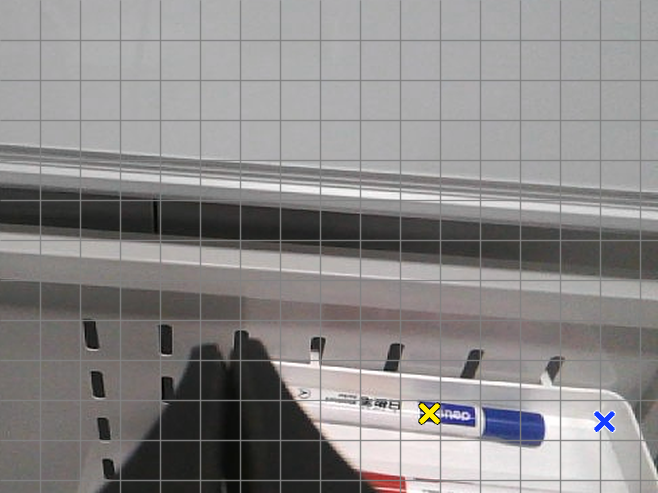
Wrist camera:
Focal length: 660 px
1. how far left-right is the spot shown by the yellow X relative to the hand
Right: 10.3cm
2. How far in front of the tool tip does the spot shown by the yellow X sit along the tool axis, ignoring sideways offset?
~18.3cm
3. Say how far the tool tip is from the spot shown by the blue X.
~30.2cm
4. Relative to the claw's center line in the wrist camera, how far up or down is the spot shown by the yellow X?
Down: 14.5cm
